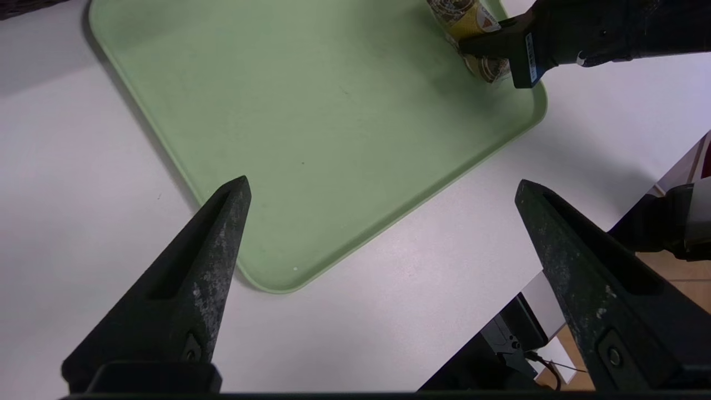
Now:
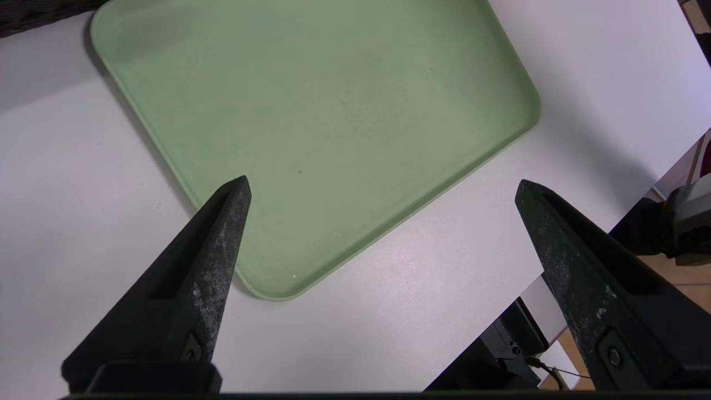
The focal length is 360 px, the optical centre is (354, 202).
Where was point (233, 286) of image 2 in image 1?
[234, 282]
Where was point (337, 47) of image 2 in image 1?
[341, 37]
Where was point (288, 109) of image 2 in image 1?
[290, 99]
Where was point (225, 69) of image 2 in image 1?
[227, 57]
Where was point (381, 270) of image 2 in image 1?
[383, 264]
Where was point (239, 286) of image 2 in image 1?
[240, 279]
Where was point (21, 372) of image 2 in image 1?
[19, 362]
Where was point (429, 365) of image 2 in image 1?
[429, 359]
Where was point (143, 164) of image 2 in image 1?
[142, 153]
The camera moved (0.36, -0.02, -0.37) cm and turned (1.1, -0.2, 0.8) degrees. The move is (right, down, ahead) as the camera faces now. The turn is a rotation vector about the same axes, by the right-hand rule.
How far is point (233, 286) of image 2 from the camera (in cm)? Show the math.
Match in image 1: (234, 282)
Lens distortion: small
Corrected for the turn = (234, 282) rotated by (-1.1, 0.2, -0.8) degrees = (236, 291)
Parallax in y = 291 − 286 = 5 px, too small to triangulate
Depth by eye ≈ 28.4 cm
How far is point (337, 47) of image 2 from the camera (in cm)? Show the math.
Match in image 1: (341, 37)
Lens distortion: small
Corrected for the turn = (341, 37) rotated by (-1.1, 0.2, -0.8) degrees = (340, 45)
Parallax in x = 340 − 337 = 3 px, too small to triangulate
Depth by eye ≈ 34.6 cm
